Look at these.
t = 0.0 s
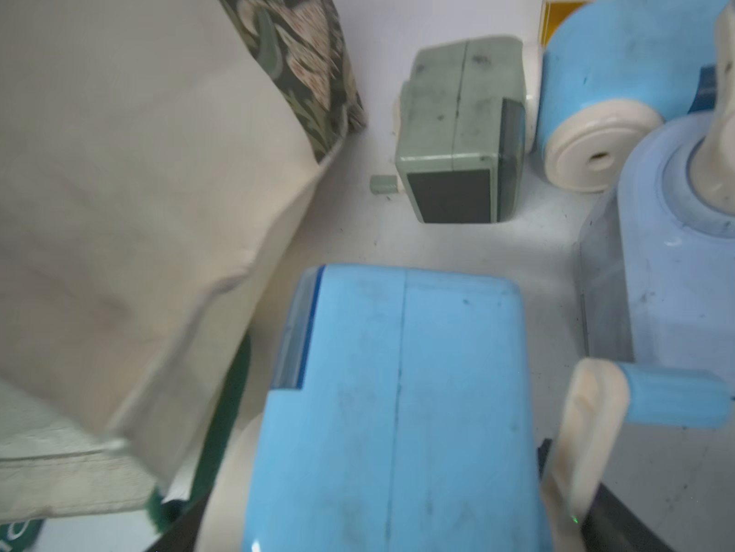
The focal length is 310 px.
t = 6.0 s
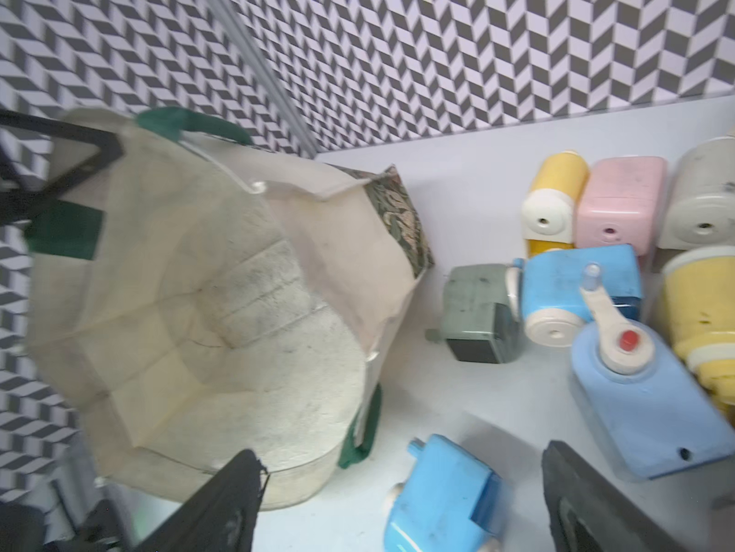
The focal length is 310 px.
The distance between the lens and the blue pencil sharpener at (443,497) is 18 cm.
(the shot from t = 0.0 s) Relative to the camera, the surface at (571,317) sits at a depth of 16 cm.
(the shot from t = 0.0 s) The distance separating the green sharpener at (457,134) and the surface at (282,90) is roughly 8 cm.
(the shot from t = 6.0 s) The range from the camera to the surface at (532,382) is 26 cm.
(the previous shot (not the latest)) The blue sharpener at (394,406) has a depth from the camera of 6 cm.
